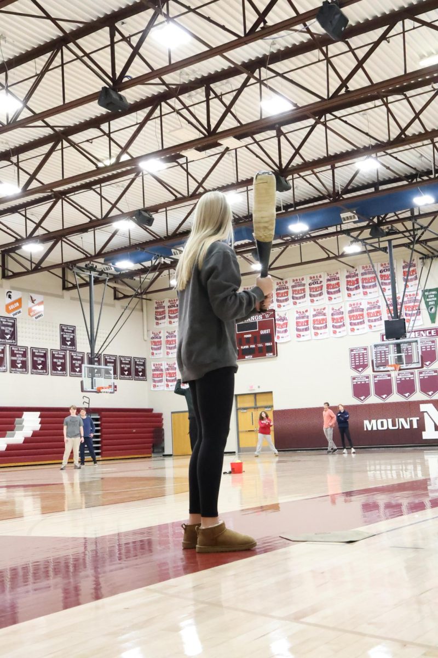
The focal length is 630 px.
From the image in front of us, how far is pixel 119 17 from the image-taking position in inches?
478

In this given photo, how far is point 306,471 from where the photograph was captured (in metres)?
11.5

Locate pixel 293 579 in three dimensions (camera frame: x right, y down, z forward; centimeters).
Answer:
(29, 96, 243)

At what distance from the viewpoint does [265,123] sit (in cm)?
1325

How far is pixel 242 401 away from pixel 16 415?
9.72m

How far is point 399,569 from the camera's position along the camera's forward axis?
252cm

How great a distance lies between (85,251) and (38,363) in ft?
17.1

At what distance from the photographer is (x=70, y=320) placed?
27609 mm

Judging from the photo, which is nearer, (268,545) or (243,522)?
(268,545)

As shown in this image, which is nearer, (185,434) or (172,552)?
(172,552)

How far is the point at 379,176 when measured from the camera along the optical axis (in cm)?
2031

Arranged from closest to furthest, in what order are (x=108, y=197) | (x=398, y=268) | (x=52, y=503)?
1. (x=52, y=503)
2. (x=108, y=197)
3. (x=398, y=268)

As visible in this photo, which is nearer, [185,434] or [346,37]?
[346,37]

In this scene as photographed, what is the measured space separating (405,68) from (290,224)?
27.9 feet

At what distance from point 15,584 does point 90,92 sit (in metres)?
13.8

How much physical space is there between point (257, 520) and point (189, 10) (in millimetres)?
9919

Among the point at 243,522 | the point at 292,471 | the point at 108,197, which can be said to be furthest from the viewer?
the point at 108,197

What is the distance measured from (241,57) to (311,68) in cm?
156

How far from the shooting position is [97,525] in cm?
473

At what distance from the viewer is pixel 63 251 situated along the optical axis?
25.8 metres

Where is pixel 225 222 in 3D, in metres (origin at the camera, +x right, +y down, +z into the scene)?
(0.04, -0.62, 3.66)

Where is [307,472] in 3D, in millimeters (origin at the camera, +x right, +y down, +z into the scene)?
(1554, 2510, 11031)

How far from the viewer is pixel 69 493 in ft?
27.8
